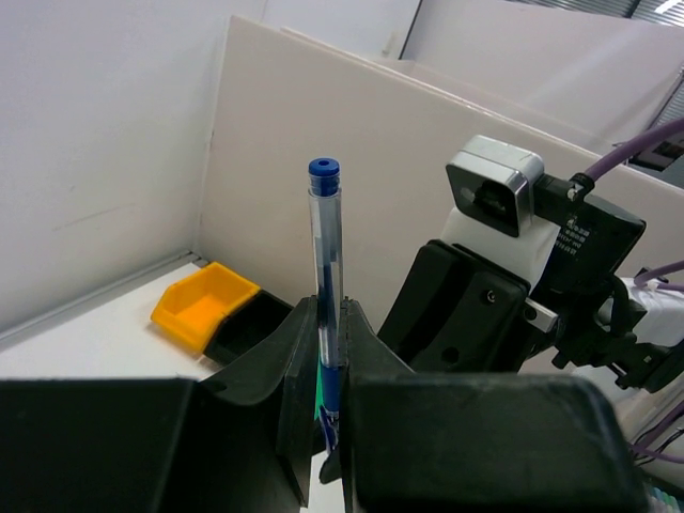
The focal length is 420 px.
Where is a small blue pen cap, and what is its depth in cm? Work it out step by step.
Location: (324, 170)
Endpoints: (324, 157), (324, 196)
Apparent span = 196 − 157 = 39 px
Actual span ≈ 1.0 cm
Distance = focal length × actual span ÷ apparent span = 420 × 1.0 ÷ 39 = 10.8 cm
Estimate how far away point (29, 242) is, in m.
0.669
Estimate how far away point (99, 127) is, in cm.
69.0
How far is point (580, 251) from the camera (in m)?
0.254
